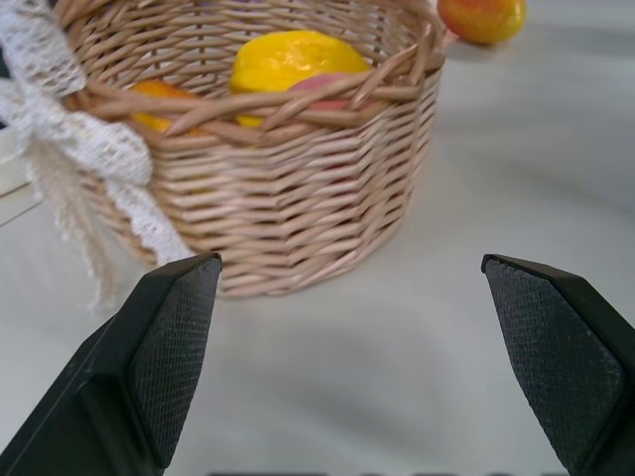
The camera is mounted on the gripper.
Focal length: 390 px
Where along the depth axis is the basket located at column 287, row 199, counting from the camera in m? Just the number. 0.156
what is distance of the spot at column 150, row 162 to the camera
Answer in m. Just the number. 0.135
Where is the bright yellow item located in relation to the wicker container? Inside the wicker container.
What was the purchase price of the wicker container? The price cannot be determined from the photo.
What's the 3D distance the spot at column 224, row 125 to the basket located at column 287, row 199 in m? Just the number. 0.039
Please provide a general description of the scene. A woven wicker basket decorated with white lace stands on a pale surface and holds several colourful, fruit-like items. Another red and yellow fruit-like item lies on the surface beyond the basket. Two dark gripper fingers extend into view from the lower left and lower right.
